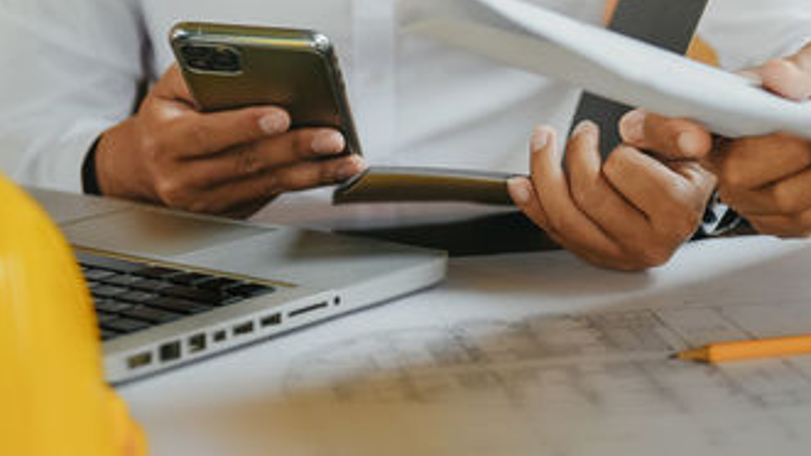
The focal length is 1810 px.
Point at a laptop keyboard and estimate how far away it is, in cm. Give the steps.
Location: (155, 292)
Endpoints: (91, 292), (273, 290)
Apparent size = √((273 − 91)² + (292 − 290)²) = 182 px
Actual size ≈ 9.2 cm
Depth = focal length × actual size ÷ apparent size = 1810 × 9.2 ÷ 182 = 91.5 cm
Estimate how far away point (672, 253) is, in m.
1.019
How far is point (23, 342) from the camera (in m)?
0.680
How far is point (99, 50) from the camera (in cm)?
148.5
